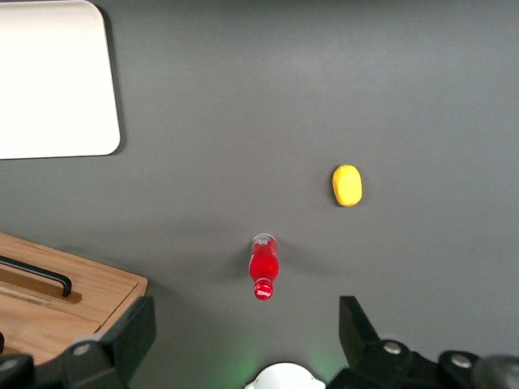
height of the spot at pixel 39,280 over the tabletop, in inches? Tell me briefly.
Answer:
Relative to the tabletop, the height of the spot at pixel 39,280 is 4.8 in.
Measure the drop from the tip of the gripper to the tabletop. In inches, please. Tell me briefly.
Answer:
The tool tip's height over the tabletop is 18.5 in.
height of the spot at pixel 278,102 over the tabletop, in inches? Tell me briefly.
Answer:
The spot at pixel 278,102 is 0.0 in above the tabletop.
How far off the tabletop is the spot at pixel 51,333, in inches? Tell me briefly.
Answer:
Measured up from the tabletop, the spot at pixel 51,333 is at 8.2 in.
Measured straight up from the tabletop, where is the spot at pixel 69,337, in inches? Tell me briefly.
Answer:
Relative to the tabletop, the height of the spot at pixel 69,337 is 8.2 in.
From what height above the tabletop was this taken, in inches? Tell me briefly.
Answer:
The lens's height over the tabletop is 24.0 in.
